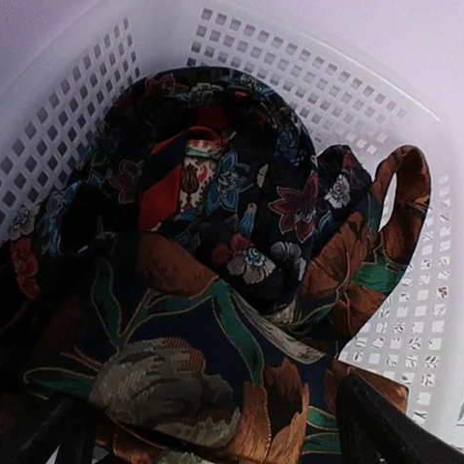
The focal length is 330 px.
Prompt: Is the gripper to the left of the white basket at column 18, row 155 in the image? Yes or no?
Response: no

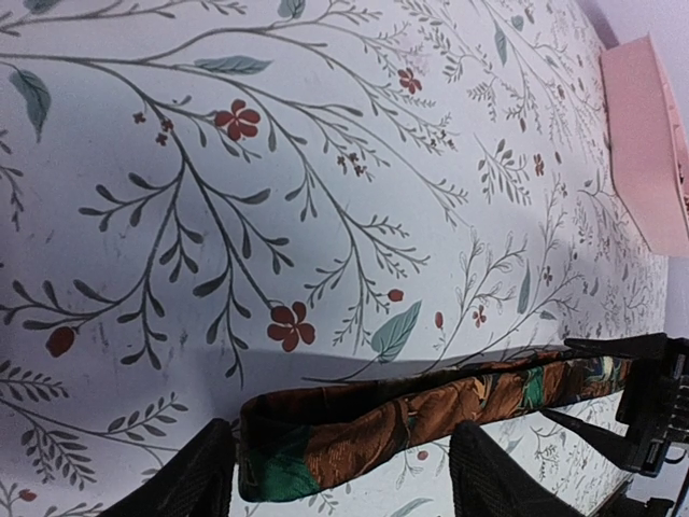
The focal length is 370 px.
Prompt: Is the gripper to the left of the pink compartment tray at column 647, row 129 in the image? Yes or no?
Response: yes

